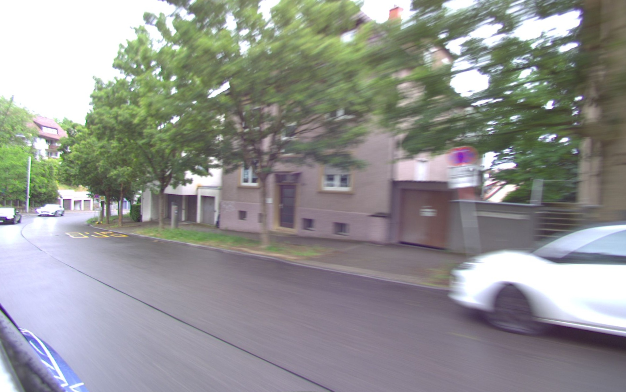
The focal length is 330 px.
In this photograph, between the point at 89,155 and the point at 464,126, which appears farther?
the point at 89,155

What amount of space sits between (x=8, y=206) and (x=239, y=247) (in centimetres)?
5696

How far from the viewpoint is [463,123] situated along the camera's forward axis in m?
7.64

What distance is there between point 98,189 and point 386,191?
3028 cm

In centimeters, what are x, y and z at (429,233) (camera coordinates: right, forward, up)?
(444, 1193, -136)

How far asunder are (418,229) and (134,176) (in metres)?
17.3

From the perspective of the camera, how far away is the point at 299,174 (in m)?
15.7

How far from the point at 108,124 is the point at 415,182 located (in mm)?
13586

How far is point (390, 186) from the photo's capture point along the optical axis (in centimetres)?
1257

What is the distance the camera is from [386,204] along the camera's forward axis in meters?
12.7

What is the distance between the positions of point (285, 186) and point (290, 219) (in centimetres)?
342

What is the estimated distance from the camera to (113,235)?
19.5m

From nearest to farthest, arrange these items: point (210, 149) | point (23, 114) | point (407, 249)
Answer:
point (407, 249)
point (210, 149)
point (23, 114)

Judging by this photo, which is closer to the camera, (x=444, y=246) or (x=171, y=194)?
(x=444, y=246)

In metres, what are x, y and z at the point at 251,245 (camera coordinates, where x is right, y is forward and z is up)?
(-2.15, 12.36, -1.88)

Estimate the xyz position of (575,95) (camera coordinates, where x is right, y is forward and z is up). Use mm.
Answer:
(5047, 6128, 1820)

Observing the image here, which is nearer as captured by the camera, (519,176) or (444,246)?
(444,246)

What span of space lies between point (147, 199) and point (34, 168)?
37.2 metres

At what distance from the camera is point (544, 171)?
16.7m

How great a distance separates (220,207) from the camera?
20.0 meters

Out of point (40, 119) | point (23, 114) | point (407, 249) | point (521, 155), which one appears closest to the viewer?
point (407, 249)

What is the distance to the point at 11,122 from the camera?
58.5 m

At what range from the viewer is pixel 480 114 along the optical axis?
8.07m
